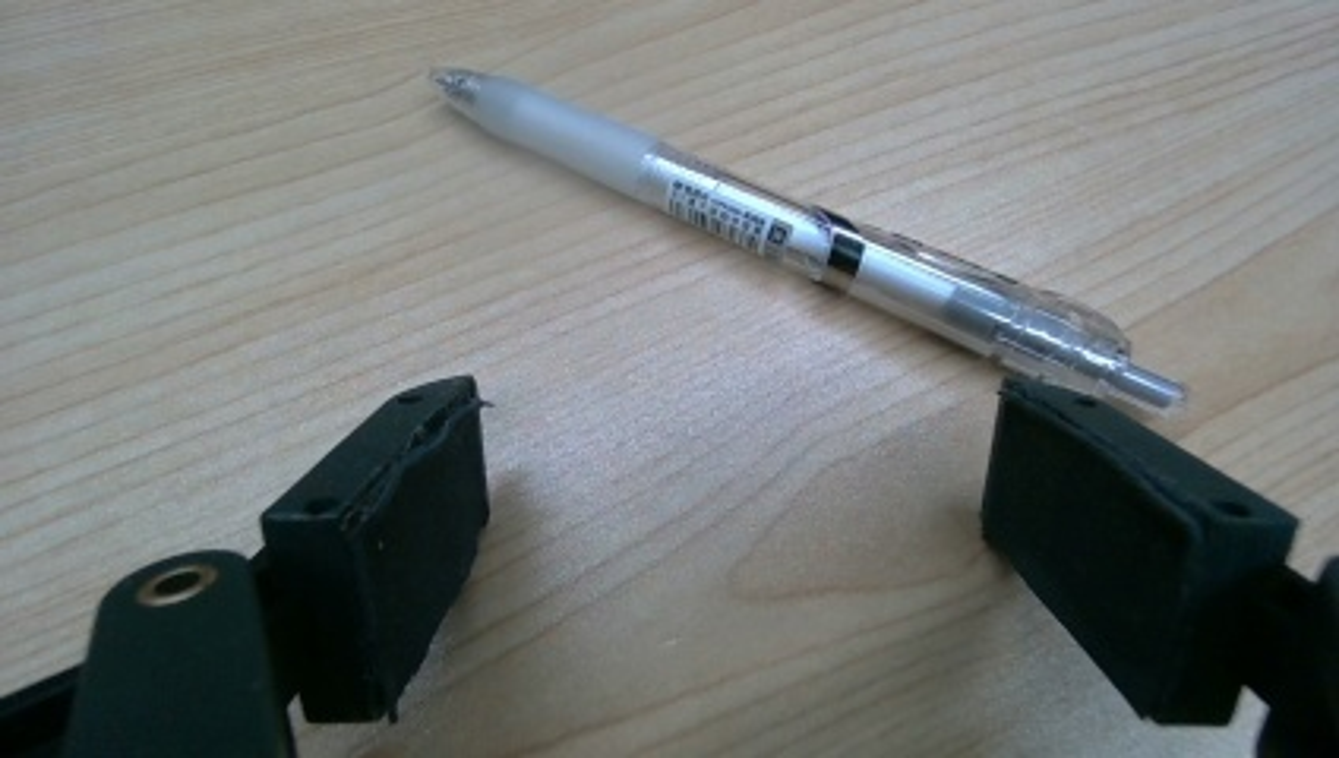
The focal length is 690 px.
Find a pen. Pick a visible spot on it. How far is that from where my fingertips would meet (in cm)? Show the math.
Where the fingertips would meet: pixel (728, 424), depth ≈ 11.4 cm
Pen: pixel (1046, 339), depth ≈ 11.0 cm
Forward = object depth - fingertip depth = 11.0 - 11.4 = -0.4 cm
Right of the fingertips ≈ 5.1 cm
Down from the fingertips ≈ -1.4 cm
Straight-line distance = sqrt(forward^2 + right^2 + down^2) = sqrt((-0.4)^2 + 5.1^2 + (-1.4)^2) = 5.3 cm
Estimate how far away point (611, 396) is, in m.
0.116
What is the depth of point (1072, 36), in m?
0.161
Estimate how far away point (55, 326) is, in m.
0.122
